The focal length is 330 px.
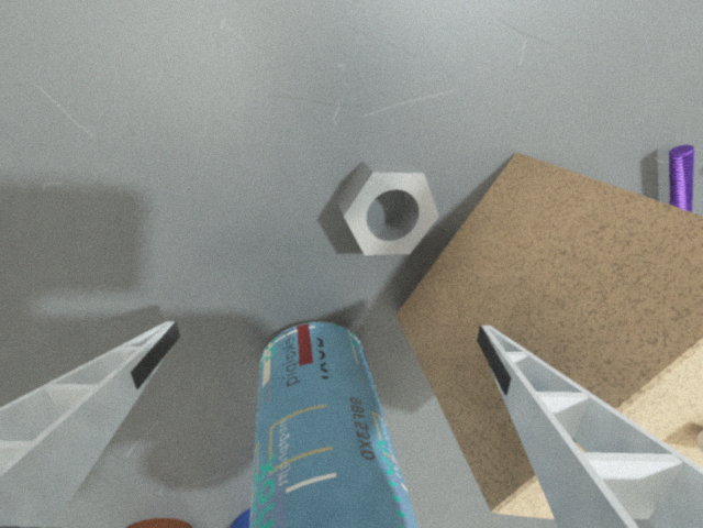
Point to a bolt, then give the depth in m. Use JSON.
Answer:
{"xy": [681, 176], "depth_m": 0.145}

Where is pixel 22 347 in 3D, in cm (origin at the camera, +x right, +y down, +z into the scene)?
(-13.9, 3.5, 14.0)

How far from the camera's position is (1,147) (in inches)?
4.11

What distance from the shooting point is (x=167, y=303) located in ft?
0.467

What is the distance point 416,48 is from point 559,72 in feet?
0.189

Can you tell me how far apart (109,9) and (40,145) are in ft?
0.157

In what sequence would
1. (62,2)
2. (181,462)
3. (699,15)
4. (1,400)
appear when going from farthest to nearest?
(181,462) → (1,400) → (699,15) → (62,2)

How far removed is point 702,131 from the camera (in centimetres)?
15.0

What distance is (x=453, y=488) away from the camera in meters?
0.279

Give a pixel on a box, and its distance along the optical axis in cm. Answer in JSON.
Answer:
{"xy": [568, 306], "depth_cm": 9.6}

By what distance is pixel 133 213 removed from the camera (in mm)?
122

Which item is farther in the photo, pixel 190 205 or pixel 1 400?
pixel 1 400

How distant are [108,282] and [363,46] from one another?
130mm

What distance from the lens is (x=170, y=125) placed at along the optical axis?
110mm

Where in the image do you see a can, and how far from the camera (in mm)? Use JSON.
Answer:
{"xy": [323, 437], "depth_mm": 108}

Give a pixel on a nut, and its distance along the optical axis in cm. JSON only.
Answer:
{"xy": [409, 217], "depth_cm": 13.3}

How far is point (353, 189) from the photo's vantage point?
123mm

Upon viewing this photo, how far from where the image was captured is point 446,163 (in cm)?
13.5

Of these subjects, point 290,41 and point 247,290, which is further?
point 247,290

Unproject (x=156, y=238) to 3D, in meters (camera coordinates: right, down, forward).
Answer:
(-0.075, -0.010, 0.128)

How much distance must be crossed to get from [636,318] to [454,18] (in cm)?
10.5
